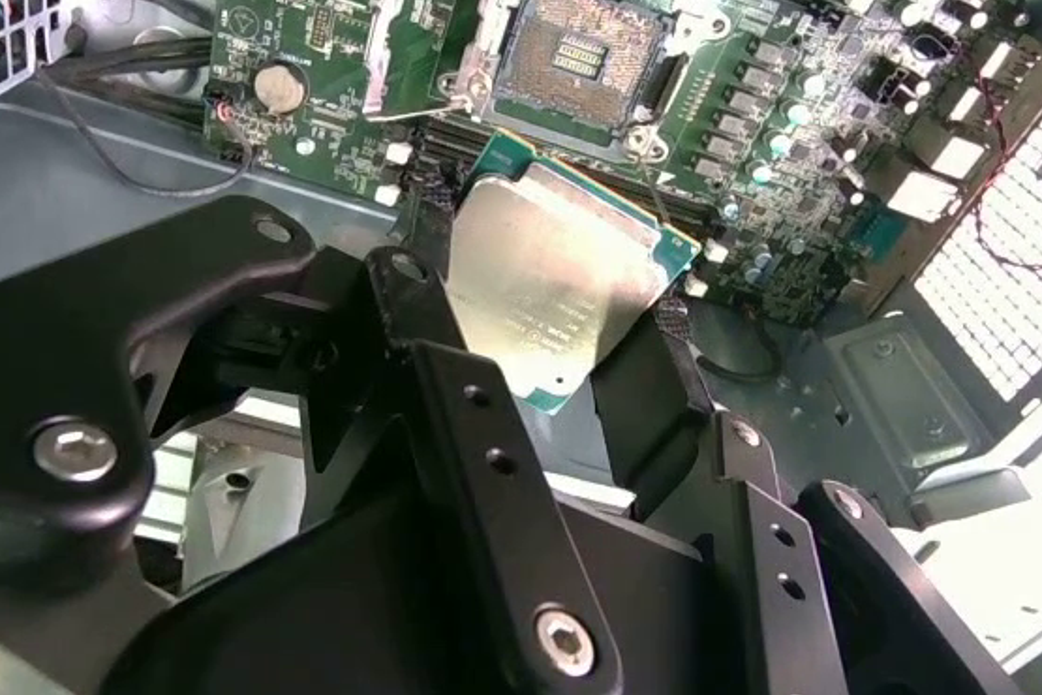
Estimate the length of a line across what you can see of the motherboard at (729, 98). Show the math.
Actual size: about 31.5 cm
Edges: (213, 98), (1009, 98)
Apparent size = 1009 - 213 = 796 px
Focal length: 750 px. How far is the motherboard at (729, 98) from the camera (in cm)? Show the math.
Distance = focal length * actual size / apparent size = 750 * 31.5 / 796 = 29.7 cm
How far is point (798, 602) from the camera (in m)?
0.08
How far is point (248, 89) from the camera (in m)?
0.31
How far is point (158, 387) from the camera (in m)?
0.09
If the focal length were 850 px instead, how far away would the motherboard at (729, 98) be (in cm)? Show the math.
Distance = focal length * actual size / apparent size = 850 * 31.5 / 796 = 33.6 cm
